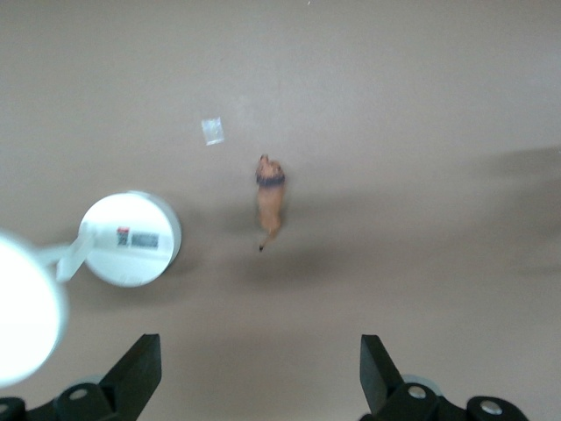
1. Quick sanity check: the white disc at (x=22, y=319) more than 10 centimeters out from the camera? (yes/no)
yes
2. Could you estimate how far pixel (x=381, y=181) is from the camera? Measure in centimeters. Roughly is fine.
It's 45 centimeters away.
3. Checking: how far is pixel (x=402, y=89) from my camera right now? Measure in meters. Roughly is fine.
Approximately 0.43 meters.
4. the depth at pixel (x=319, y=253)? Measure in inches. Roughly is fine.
Approximately 18 inches.
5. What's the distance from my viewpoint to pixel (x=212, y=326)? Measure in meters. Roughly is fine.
0.48 meters from the camera.
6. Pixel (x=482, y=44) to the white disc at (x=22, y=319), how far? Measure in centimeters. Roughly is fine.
Close to 55 centimeters.
